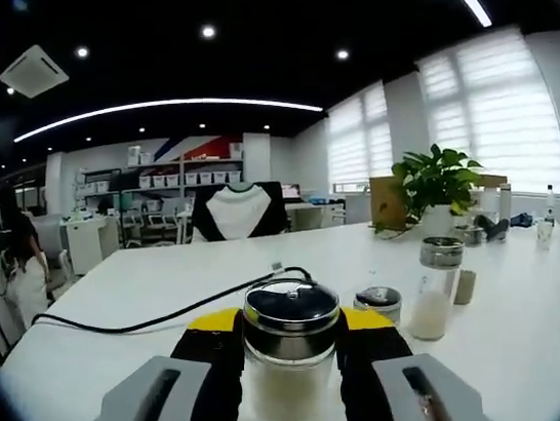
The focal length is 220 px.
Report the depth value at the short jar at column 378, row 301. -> ~155 mm
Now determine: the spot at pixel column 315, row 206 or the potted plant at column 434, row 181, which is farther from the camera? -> the spot at pixel column 315, row 206
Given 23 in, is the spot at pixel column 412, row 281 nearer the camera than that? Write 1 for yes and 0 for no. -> 1
